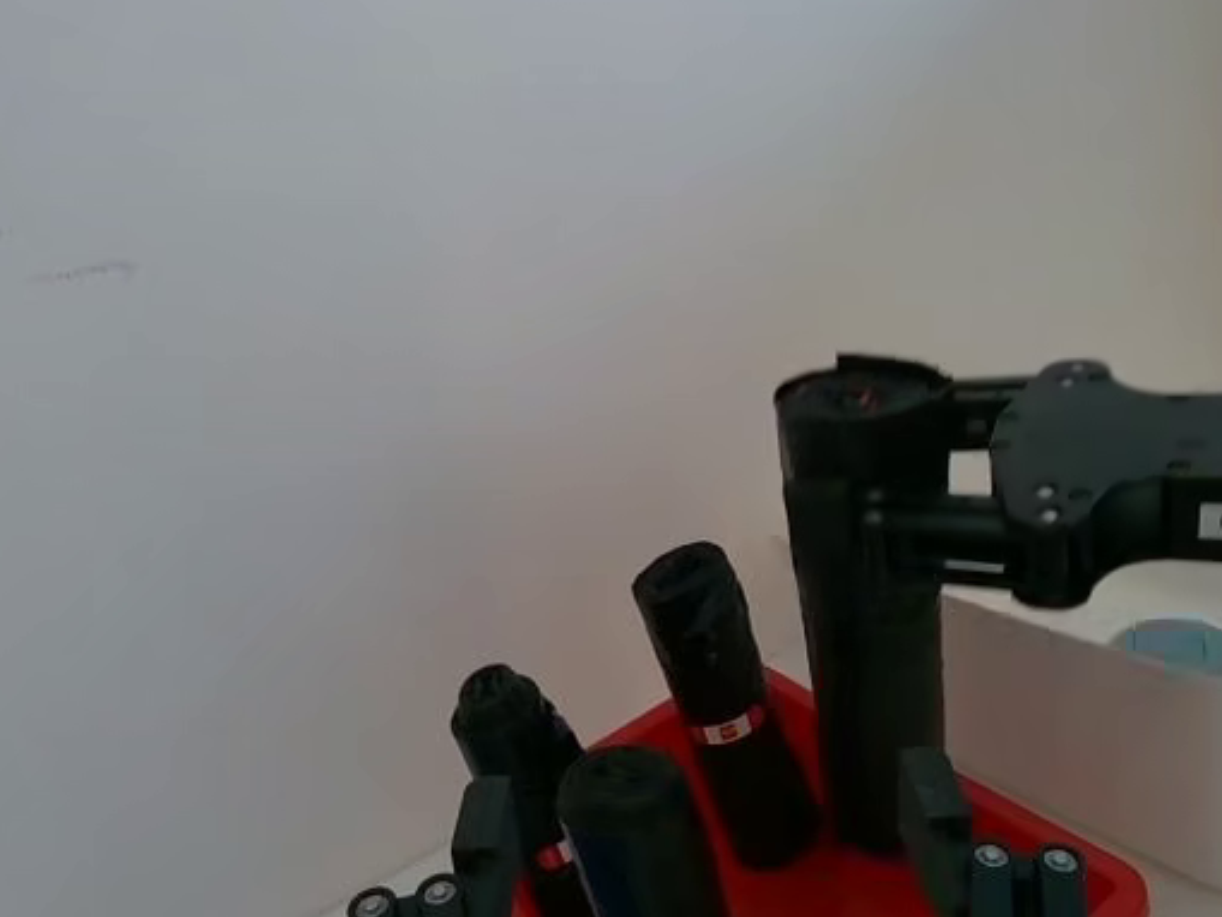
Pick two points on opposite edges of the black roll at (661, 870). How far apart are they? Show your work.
Physical size ~ 3.8 cm
Endpoints: (592, 896), (711, 852)
Size in the image = sqrt((711 - 592)**2 + (896 - 852)**2) = 127 px
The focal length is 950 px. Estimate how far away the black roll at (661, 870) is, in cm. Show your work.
Distance = focal length * physical size / size in the image = 950 * 3.8 / 127 = 28.4 cm
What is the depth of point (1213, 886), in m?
0.37
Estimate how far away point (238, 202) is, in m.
0.43
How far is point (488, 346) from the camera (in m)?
0.50
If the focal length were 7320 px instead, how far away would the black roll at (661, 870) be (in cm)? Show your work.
Distance = focal length * physical size / size in the image = 7320 * 3.8 / 127 = 219.0 cm
